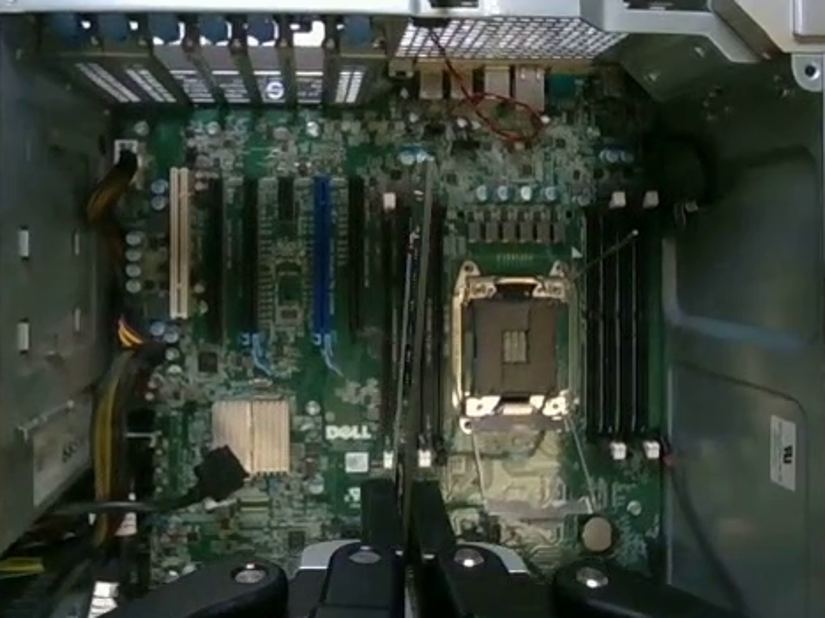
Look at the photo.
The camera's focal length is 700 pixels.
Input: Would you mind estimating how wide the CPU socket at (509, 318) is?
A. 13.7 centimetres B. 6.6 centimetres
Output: B
